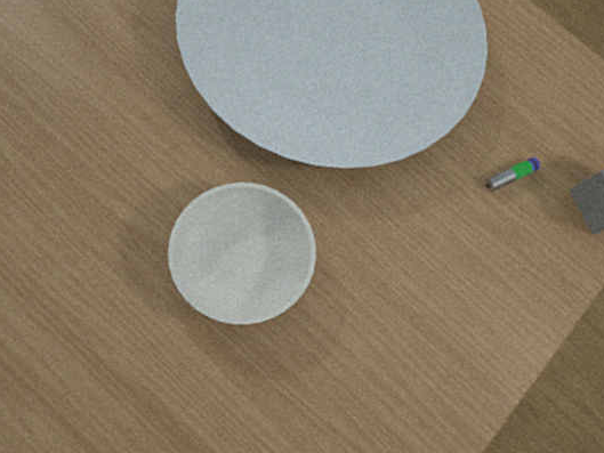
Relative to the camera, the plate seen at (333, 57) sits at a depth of 399 mm.
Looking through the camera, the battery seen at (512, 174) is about 376 mm away.
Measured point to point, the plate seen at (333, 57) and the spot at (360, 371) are 237 mm apart.
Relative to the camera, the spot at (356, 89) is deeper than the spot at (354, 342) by 54 mm.
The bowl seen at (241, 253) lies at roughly 344 mm from the camera.
